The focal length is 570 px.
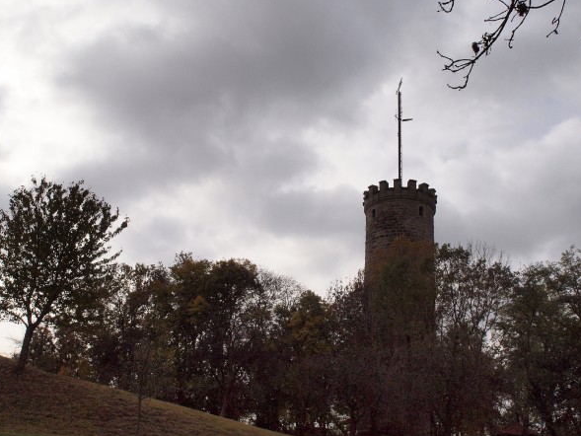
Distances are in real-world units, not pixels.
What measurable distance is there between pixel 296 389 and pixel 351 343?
461 cm

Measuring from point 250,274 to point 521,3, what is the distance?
39.9 m

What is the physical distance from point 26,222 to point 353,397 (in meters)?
19.7

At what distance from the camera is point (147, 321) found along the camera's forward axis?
41.8 meters

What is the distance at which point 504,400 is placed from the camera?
102 ft

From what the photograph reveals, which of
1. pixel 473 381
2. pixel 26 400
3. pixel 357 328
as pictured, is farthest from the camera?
pixel 357 328

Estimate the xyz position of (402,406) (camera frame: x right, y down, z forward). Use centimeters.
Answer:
(583, 979, 2887)

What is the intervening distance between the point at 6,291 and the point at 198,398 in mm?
19151

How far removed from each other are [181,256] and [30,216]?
20878 millimetres

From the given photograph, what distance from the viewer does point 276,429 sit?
40227 millimetres

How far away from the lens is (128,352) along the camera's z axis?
125ft

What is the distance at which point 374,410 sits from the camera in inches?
1269

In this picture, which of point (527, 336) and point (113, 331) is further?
point (113, 331)

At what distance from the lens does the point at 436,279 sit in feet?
115

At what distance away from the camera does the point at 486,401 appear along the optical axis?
28.8 m

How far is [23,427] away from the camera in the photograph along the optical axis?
1928cm

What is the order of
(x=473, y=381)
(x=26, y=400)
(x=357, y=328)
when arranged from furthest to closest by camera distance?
(x=357, y=328) > (x=473, y=381) > (x=26, y=400)

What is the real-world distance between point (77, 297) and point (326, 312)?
19.6m

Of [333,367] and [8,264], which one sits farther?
[333,367]

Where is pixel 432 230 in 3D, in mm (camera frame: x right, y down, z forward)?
(10889, 972, 43330)

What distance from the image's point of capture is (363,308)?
1470 inches

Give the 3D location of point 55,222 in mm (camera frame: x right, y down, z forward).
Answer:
(-10514, 217, 25425)

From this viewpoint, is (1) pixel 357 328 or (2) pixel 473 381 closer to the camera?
(2) pixel 473 381
